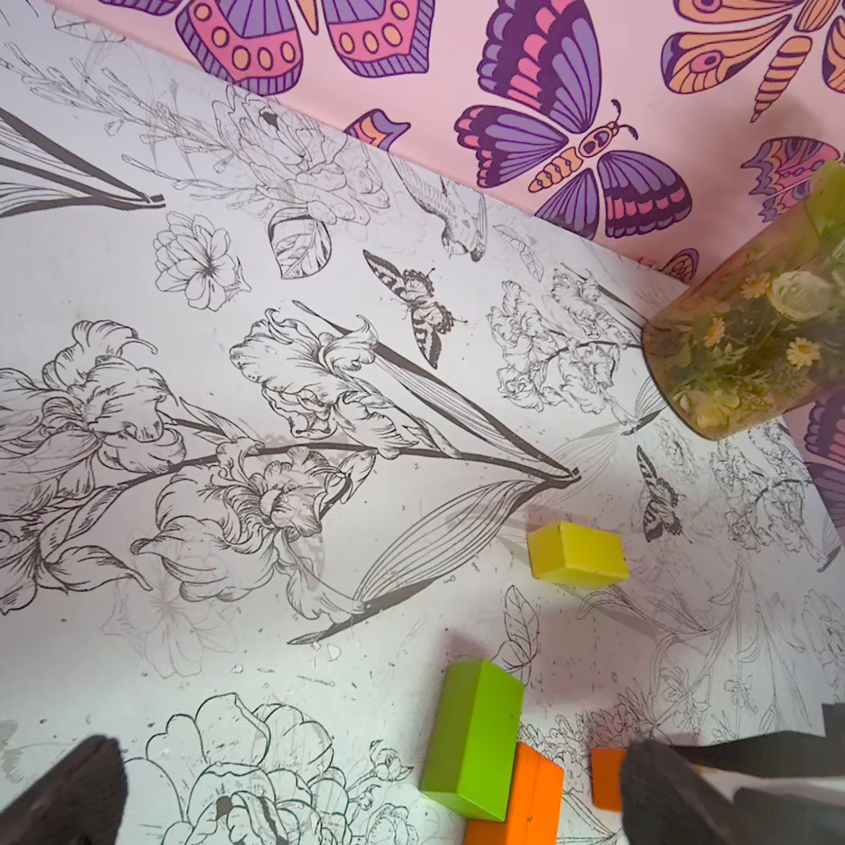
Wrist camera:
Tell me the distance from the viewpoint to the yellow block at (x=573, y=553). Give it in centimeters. Around 33.6 cm.
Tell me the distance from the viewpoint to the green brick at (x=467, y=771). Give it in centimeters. Around 24.1 cm.
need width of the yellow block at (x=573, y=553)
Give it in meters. That'd be about 0.036 m.
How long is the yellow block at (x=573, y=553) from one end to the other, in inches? Probably 2.6 in.
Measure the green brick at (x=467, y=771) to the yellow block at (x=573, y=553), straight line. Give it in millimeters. It comes to 148 mm.
